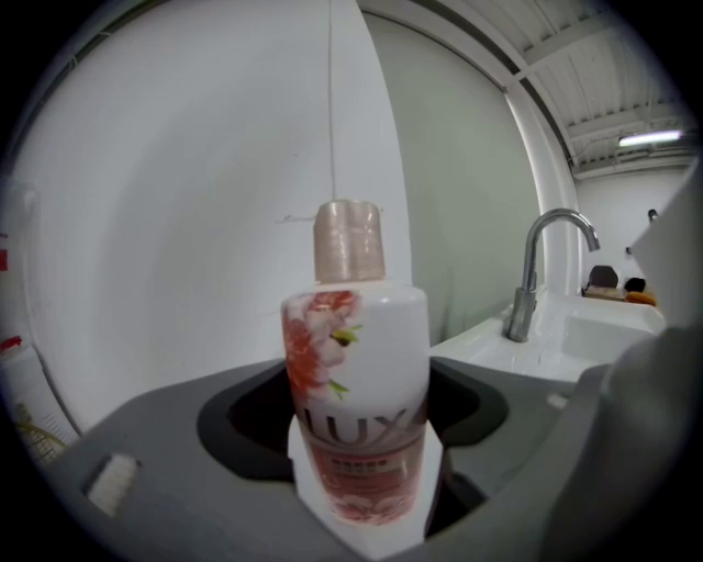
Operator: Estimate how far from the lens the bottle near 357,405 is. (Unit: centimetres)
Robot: Somewhere near 6.1 centimetres.
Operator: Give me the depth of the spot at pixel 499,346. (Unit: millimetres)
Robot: Roughly 236 millimetres.
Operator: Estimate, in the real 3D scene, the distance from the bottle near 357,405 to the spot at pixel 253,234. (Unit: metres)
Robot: approx 0.157 metres
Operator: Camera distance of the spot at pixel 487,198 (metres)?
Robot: I'd estimate 0.468 metres.
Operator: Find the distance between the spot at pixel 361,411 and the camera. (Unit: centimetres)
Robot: 6.1 centimetres or so.
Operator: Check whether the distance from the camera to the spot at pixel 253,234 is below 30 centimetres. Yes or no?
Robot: yes
